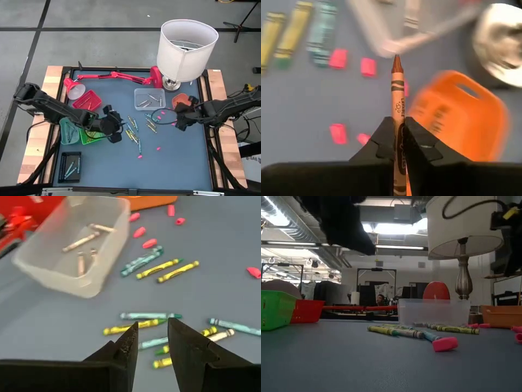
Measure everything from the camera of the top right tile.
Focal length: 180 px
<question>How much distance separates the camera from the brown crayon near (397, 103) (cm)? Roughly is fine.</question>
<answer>10cm</answer>
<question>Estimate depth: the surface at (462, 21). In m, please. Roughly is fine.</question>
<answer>0.28m</answer>
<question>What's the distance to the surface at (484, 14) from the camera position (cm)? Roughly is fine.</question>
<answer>25cm</answer>
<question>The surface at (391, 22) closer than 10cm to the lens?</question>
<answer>Nope</answer>
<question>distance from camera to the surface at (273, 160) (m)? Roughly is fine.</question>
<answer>0.19m</answer>
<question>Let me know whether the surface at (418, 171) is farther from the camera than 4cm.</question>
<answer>Yep</answer>
